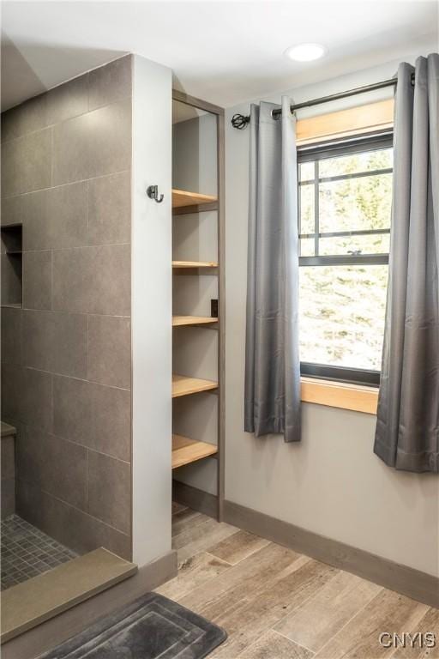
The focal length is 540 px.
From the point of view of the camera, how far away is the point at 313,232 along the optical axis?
2809 millimetres

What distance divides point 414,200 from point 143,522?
6.15 ft

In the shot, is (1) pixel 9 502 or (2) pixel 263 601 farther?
(1) pixel 9 502

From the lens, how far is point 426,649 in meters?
2.12

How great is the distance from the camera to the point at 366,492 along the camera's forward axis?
8.52 feet

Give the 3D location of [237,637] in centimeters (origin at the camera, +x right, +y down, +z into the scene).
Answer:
(7, 125, 218)

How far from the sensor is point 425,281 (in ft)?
7.40

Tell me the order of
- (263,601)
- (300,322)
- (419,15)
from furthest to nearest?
(300,322)
(263,601)
(419,15)

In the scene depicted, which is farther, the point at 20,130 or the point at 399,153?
the point at 20,130

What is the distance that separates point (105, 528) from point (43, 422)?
71cm

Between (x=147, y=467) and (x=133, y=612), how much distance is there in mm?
611

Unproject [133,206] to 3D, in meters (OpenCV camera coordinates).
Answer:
(-0.38, -0.55, 2.39)

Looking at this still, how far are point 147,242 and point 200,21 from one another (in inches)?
35.9

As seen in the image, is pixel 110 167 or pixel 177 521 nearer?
pixel 110 167

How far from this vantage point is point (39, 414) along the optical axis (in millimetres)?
2992

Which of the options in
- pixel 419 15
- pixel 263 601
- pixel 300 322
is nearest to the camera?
pixel 419 15

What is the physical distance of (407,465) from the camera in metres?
2.32

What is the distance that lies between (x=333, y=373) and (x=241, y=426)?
2.22ft

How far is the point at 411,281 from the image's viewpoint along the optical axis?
2.27 meters

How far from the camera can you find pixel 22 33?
215 cm

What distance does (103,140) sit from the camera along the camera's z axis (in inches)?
98.7

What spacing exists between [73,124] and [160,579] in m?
2.25

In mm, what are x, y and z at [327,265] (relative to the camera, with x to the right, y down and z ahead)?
(551, -325, 2736)
